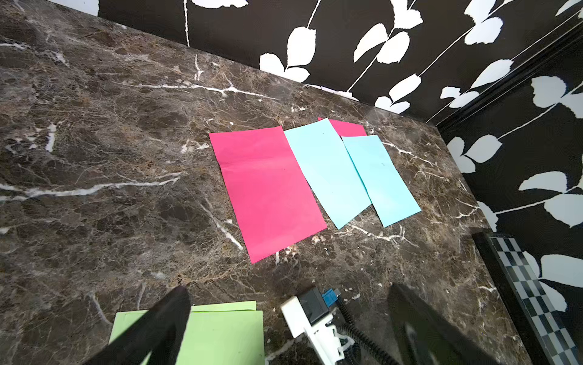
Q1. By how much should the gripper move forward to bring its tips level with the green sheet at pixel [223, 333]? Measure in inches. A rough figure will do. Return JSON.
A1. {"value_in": 3}

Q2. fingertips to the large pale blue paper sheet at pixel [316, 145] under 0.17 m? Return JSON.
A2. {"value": false}

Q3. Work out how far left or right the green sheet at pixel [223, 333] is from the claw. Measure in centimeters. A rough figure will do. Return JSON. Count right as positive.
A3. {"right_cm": -7}

